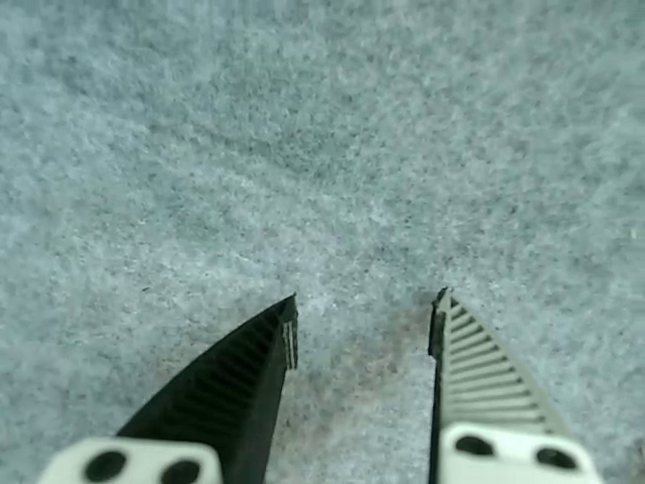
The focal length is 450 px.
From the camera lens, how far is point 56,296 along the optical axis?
13.6 centimetres

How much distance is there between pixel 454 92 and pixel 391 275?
2.03 inches

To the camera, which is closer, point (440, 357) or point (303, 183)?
point (440, 357)

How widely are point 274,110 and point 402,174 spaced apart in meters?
0.036

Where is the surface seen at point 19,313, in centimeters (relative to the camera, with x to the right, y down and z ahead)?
(-9.1, 2.1, 13.8)

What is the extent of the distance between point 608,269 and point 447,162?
2.24 inches

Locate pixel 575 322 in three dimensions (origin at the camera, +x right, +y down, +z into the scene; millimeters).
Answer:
(75, 24, 136)

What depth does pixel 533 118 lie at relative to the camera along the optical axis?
0.367 feet

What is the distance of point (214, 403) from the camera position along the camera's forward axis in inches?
3.46

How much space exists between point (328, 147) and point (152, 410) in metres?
0.072

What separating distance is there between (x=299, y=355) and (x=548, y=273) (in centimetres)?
7.7

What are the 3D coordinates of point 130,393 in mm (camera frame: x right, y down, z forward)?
(-63, 50, 150)

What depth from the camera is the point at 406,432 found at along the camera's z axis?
15.6 centimetres

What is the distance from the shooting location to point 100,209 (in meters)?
0.124

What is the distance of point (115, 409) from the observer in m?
0.153

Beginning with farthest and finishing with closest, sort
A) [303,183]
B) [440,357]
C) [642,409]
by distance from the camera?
[642,409] → [303,183] → [440,357]

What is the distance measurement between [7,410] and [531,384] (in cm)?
16.4

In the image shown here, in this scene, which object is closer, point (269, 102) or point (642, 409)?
point (269, 102)

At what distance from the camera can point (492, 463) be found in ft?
0.233

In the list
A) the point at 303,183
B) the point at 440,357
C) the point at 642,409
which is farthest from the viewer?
the point at 642,409

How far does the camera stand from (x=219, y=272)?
0.431ft

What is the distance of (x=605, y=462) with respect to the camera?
0.161 meters
